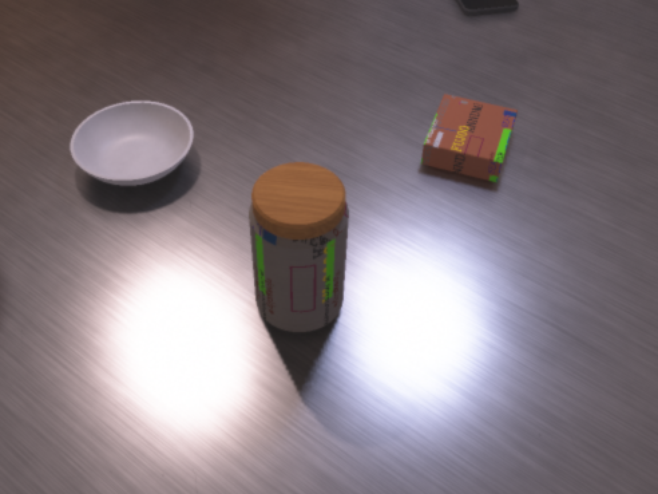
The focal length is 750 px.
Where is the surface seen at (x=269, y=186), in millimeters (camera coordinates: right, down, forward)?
(-42, -43, 532)

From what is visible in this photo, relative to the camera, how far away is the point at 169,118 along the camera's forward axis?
29.23 inches

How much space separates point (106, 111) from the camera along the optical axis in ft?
2.415

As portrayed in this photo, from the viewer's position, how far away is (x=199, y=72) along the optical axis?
2.716 ft

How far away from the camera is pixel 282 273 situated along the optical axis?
542 mm

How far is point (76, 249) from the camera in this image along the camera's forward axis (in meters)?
0.653

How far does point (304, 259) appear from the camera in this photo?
20.79 inches

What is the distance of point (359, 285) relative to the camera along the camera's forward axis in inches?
24.97

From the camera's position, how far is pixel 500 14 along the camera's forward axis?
0.920 meters

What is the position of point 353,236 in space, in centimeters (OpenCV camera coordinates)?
(2.2, -1.0, 67.1)

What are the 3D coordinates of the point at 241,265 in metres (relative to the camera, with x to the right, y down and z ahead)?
(-0.076, 0.016, 0.645)

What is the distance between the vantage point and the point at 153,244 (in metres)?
0.659
